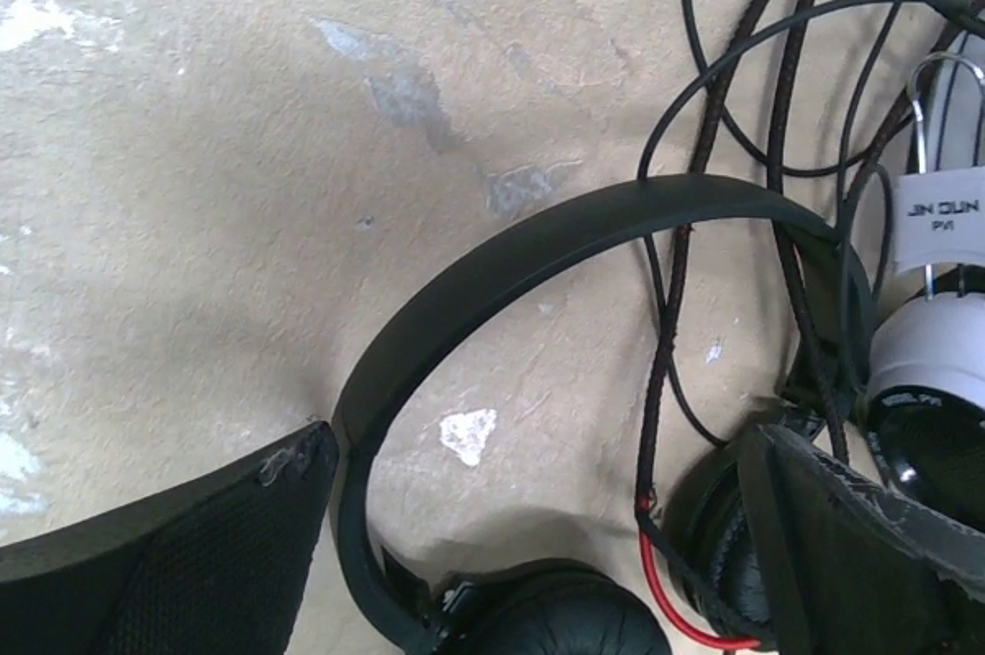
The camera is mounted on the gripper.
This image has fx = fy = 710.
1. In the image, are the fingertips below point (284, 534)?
No.
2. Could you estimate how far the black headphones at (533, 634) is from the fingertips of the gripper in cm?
The fingertips are 7.5 centimeters from the black headphones at (533, 634).
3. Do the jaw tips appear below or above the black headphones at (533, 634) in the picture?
The jaw tips appear above the black headphones at (533, 634) in the picture.
